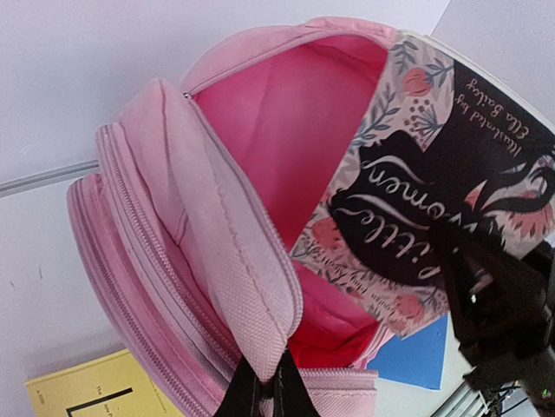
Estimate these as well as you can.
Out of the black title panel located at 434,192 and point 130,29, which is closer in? black title panel located at 434,192
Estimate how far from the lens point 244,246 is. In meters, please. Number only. 0.090
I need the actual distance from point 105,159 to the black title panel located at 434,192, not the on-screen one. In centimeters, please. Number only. 17.9
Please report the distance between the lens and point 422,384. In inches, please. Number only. 17.3
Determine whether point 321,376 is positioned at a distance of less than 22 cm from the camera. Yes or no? yes
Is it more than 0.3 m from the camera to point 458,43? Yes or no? yes
